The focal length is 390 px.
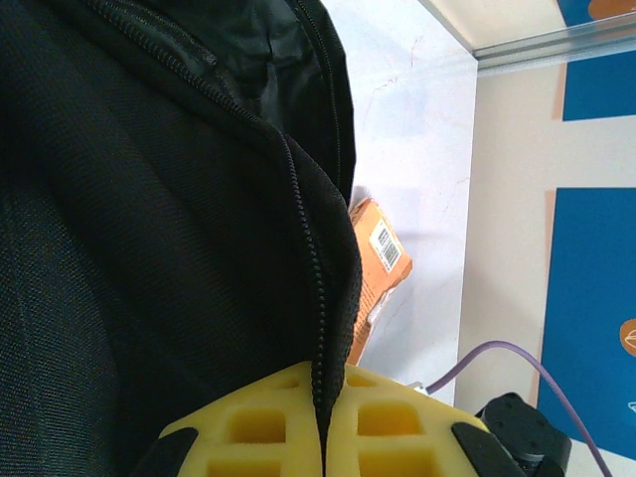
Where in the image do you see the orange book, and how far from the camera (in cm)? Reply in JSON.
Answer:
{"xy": [378, 258], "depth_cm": 42.1}

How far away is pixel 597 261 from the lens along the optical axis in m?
0.62

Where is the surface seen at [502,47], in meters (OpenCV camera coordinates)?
(0.321, -0.331, 0.678)

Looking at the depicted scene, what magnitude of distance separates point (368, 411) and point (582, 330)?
2.361 ft

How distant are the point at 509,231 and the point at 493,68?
298 millimetres

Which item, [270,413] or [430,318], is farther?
[430,318]

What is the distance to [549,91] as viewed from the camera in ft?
2.17

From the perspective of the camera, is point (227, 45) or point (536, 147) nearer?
point (227, 45)

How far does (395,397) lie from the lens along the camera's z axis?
0.07m

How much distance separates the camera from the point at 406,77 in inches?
19.11

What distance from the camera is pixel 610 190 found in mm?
613

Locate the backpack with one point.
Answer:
(149, 199)

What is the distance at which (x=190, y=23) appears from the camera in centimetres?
19.8

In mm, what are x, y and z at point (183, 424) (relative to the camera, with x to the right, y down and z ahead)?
(-23, 32, 65)

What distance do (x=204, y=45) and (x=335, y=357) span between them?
0.19 meters

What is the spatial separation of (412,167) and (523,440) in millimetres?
329

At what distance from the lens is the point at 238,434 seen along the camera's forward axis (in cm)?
6.9

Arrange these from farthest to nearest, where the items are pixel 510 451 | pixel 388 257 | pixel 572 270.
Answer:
pixel 572 270
pixel 388 257
pixel 510 451

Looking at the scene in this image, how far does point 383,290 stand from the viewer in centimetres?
43.0
